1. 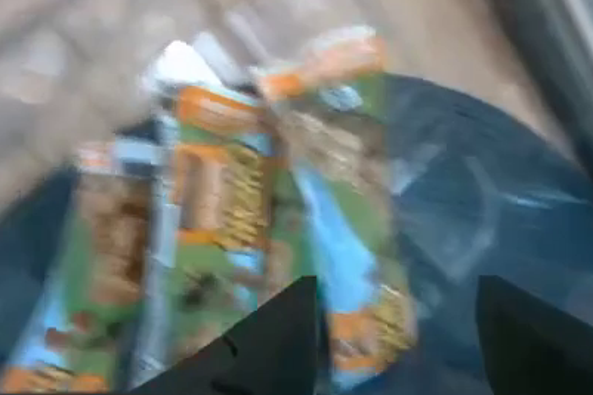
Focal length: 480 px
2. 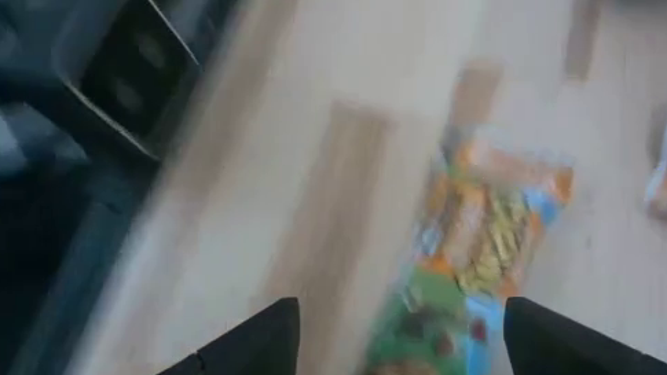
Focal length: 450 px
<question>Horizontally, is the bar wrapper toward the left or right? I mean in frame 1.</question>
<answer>left</answer>
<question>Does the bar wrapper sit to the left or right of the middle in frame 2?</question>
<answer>right</answer>
